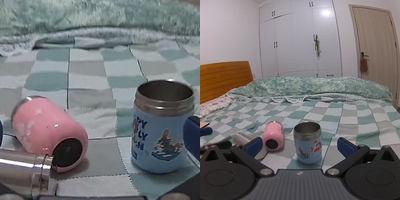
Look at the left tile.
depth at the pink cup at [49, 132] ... 36.8 centimetres
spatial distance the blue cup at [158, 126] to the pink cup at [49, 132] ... 13.9 centimetres
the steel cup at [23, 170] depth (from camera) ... 31.8 centimetres
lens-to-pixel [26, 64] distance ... 79.3 centimetres
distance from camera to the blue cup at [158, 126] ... 35.3 centimetres
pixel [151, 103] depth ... 35.2 centimetres
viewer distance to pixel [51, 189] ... 35.3 centimetres
